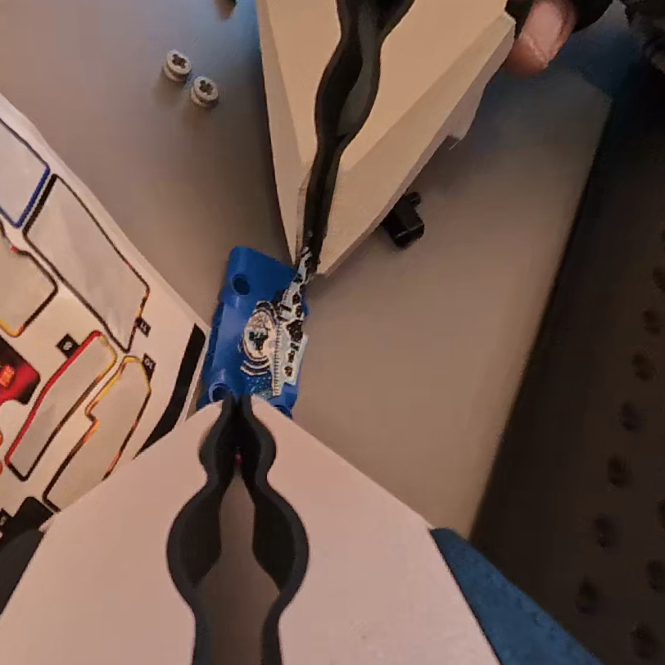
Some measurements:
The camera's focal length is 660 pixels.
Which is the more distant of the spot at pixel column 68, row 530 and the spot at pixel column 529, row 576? spot at pixel column 529, row 576
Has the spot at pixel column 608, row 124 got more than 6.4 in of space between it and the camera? yes
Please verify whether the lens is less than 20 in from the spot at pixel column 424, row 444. yes
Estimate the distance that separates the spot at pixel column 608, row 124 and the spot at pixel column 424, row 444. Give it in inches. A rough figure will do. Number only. 8
